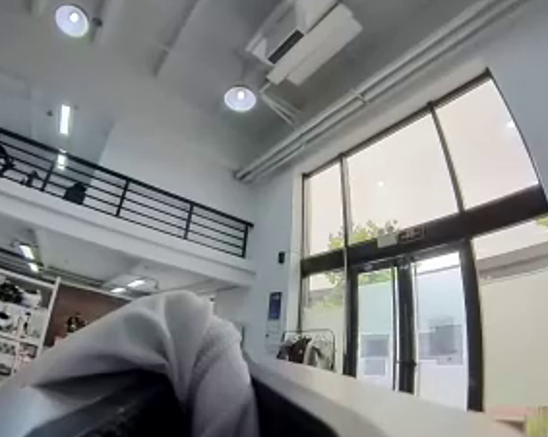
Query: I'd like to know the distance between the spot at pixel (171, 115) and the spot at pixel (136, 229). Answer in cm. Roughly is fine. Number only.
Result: 269
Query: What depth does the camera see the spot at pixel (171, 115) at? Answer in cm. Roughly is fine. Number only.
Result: 565
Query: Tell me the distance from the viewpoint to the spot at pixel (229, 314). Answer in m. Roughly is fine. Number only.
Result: 5.83
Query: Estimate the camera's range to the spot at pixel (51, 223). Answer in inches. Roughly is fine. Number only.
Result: 140
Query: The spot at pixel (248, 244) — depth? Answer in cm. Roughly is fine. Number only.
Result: 606
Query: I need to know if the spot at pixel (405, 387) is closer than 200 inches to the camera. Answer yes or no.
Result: yes
